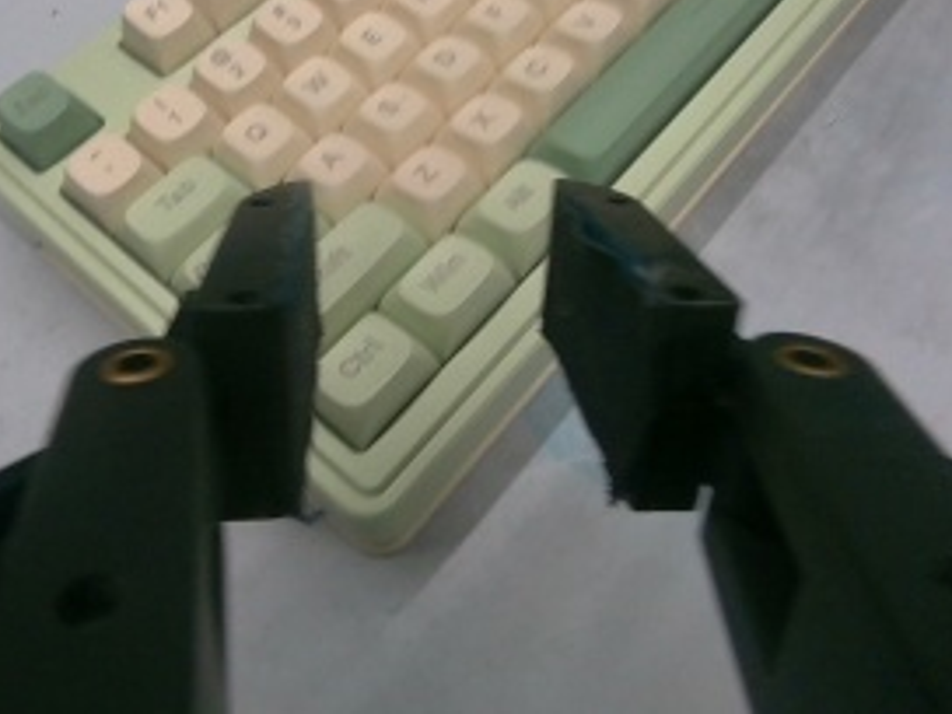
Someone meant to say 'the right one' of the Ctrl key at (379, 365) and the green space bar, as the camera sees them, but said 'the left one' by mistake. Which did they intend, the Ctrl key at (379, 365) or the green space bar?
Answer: the green space bar
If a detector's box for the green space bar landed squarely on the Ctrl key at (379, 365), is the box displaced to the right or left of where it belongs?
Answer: left
